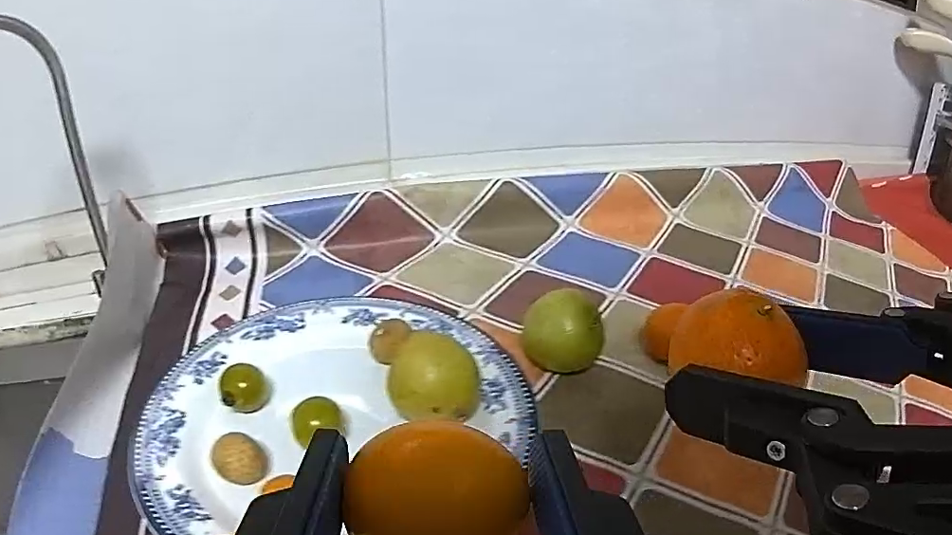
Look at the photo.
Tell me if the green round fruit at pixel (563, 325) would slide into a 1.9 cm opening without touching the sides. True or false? False
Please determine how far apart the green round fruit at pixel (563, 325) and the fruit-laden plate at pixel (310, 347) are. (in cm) 15.7 cm
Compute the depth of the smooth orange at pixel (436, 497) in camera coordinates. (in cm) 10.3 cm
